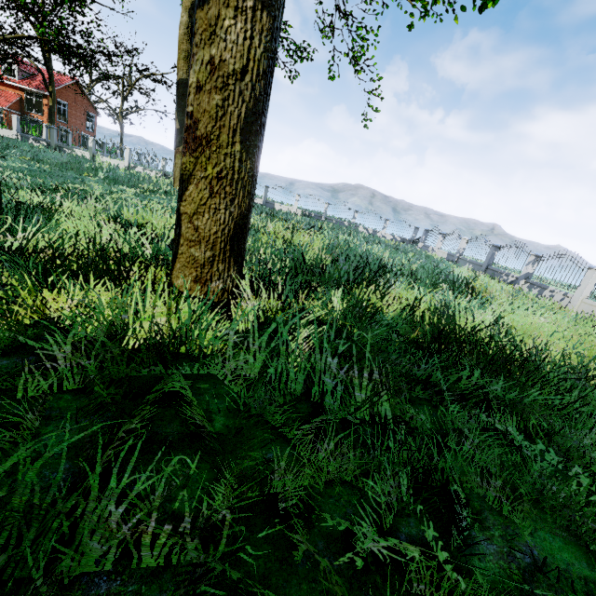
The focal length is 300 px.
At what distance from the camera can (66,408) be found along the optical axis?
2.05m

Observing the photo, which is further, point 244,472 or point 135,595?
point 244,472

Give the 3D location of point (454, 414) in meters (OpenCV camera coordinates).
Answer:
(1.64, 1.22, 3.12)

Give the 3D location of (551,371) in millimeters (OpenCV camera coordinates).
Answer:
(3403, 980, 3996)

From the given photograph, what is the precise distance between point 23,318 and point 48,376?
80 cm

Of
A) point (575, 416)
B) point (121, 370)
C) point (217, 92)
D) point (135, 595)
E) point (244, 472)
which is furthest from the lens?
point (575, 416)

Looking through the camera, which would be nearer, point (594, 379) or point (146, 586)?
point (146, 586)

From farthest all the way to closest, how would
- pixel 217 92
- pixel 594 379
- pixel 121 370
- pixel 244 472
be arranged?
pixel 594 379 > pixel 217 92 > pixel 121 370 > pixel 244 472

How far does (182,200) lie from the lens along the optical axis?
342 centimetres

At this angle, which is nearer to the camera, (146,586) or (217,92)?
(146,586)

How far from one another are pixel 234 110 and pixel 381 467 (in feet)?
11.6

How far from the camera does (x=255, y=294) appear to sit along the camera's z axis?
4863mm

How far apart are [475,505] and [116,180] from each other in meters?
20.1

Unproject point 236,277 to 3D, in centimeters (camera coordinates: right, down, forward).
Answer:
(-82, -26, 394)

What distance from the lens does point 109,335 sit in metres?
2.94

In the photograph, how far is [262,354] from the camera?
291cm

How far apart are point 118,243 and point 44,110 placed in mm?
49086

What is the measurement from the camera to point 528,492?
2434 millimetres

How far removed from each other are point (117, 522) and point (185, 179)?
121 inches

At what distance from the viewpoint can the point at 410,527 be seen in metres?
1.88

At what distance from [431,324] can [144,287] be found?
5073 mm

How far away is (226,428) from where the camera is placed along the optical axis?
2246 mm

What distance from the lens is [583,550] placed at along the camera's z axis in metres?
2.04
